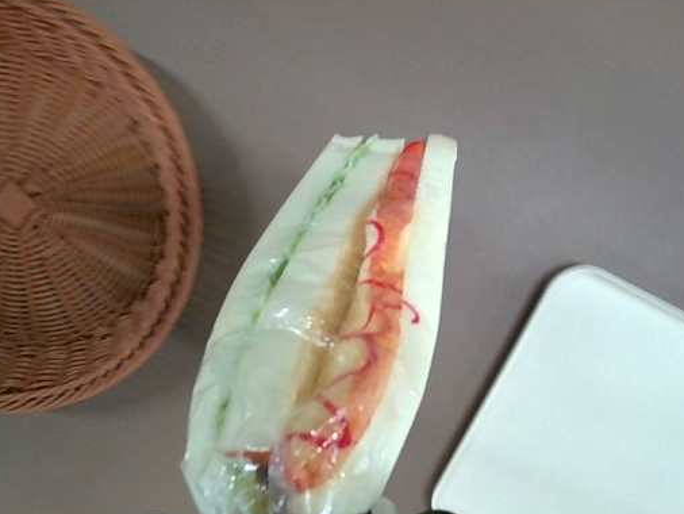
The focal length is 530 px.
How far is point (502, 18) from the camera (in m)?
0.394
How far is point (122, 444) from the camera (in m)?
0.448
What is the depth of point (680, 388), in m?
0.458
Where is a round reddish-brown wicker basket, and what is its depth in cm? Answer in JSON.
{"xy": [75, 221], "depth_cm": 39.8}
